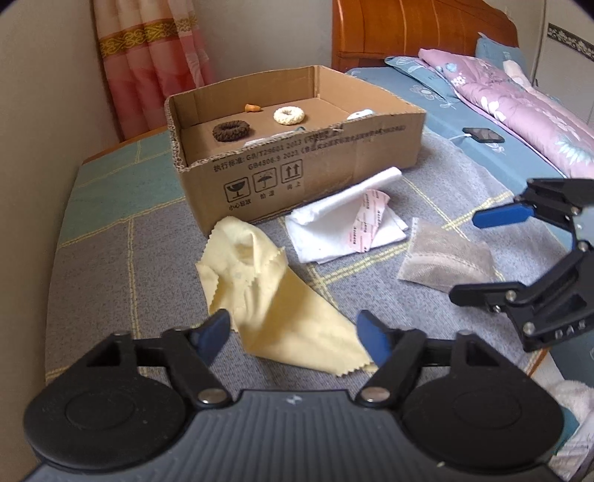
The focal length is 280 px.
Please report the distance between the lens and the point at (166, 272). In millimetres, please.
The camera is separated from the point at (166, 272) by 218 millimetres.
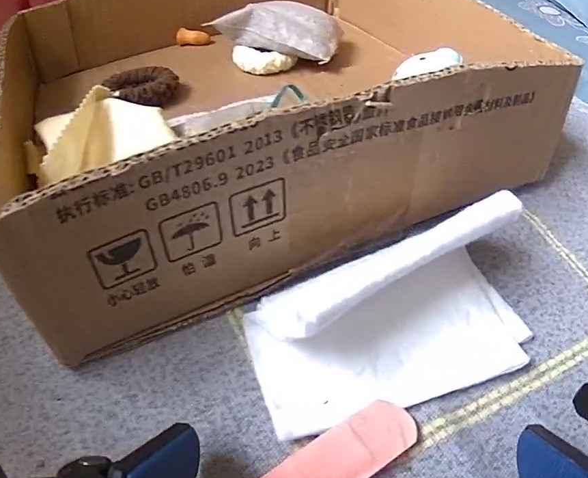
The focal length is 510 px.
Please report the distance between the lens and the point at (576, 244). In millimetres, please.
The camera is separated from the point at (576, 244) by 225 millimetres.
